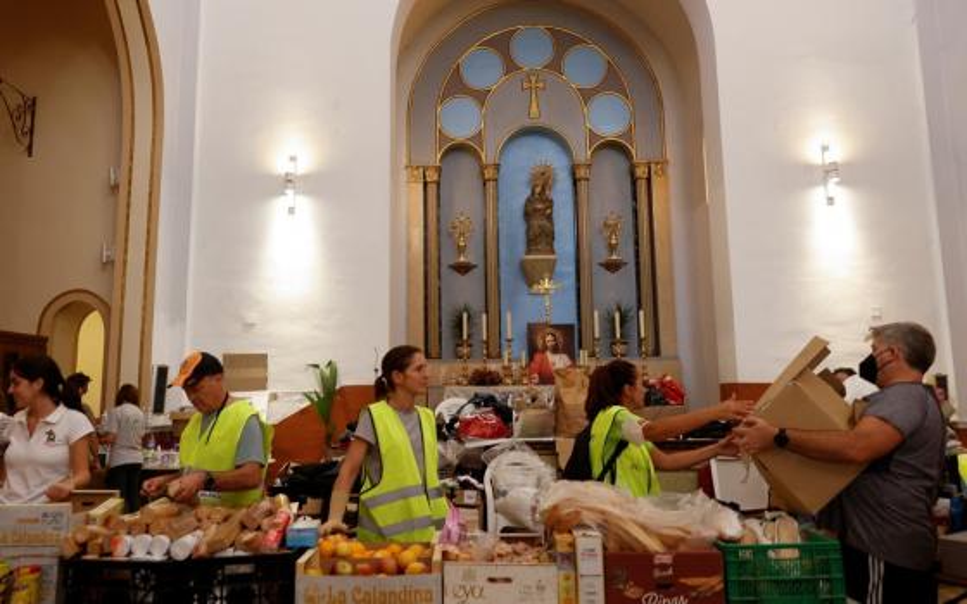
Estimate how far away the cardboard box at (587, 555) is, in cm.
195.4
